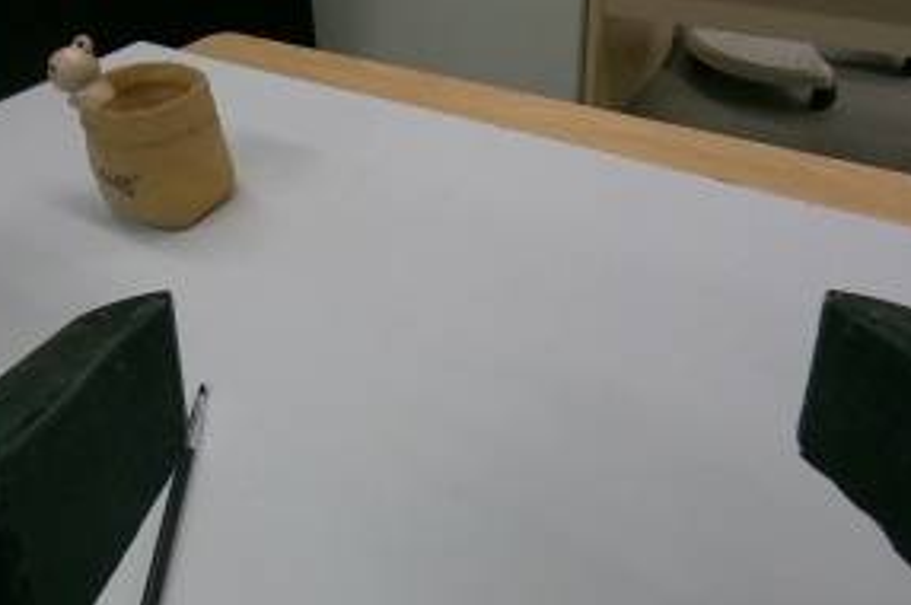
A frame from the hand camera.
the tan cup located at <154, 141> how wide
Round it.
Maybe 8 cm.
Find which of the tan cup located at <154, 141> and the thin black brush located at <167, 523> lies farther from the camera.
The tan cup.
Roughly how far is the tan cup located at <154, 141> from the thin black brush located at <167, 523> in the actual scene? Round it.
About 21 cm.
